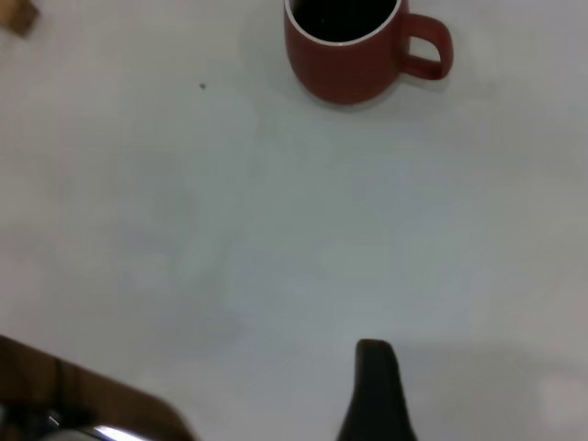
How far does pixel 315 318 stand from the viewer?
41.0 cm

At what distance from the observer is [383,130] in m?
0.435

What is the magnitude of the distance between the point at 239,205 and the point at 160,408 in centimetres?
16.1

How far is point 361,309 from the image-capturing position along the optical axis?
0.407 meters

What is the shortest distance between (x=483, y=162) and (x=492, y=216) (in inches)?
1.65

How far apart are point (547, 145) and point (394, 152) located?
110mm

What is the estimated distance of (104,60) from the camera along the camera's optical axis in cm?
47.9

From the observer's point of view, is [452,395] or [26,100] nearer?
[452,395]

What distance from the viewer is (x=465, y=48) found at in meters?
0.439

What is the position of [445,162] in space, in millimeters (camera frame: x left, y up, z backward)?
(-118, 48, -423)

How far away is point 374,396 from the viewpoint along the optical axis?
97 millimetres

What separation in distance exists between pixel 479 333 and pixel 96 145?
1.086 feet

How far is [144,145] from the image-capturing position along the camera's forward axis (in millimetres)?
458

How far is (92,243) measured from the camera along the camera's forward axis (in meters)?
0.444

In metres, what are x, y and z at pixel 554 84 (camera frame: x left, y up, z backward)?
(-0.200, 0.106, -0.425)

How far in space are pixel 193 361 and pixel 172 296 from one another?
0.052 metres

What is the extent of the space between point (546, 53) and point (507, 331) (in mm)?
213

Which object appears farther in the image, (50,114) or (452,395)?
(50,114)

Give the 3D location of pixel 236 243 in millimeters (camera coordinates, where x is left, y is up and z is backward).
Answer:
(40, -14, -430)

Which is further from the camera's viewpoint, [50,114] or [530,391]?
[50,114]

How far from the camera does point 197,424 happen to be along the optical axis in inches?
15.84
